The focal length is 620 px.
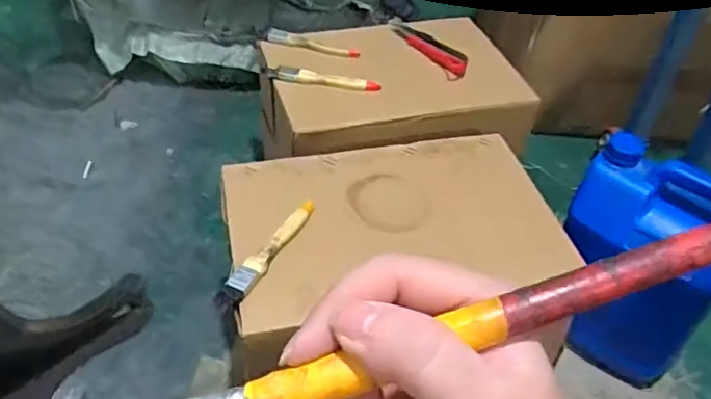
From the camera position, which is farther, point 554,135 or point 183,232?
point 554,135

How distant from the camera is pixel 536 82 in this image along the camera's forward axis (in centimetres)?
106.7

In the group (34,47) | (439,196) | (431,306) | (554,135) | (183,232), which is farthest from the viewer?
(34,47)

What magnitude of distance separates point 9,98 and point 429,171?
895 millimetres

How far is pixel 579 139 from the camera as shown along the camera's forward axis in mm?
1132

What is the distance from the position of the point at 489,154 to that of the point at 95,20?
90.7 centimetres

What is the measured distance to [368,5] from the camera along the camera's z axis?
1.13 meters

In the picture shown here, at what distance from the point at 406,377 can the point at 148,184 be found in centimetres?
93.6

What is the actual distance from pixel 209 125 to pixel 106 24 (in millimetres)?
316

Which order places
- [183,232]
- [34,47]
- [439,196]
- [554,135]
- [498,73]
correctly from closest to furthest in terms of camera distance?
[439,196]
[498,73]
[183,232]
[554,135]
[34,47]

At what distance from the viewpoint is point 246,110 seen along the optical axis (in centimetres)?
118.8

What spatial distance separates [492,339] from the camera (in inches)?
7.59

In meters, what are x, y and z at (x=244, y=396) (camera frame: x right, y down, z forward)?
(-0.034, 0.060, 0.190)

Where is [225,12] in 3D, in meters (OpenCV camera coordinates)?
(-0.246, -0.352, 1.169)

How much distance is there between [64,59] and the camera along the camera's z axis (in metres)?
1.30

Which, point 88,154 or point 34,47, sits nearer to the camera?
point 88,154

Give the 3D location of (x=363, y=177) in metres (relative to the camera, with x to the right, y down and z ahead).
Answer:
(0.009, -0.026, 0.716)

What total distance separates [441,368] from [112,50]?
120.3cm

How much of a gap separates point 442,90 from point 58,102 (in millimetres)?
763

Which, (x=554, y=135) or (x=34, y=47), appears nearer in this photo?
(x=554, y=135)

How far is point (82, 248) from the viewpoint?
3.122 feet

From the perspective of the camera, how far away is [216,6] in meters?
1.18

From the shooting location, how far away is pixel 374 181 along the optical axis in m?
0.71
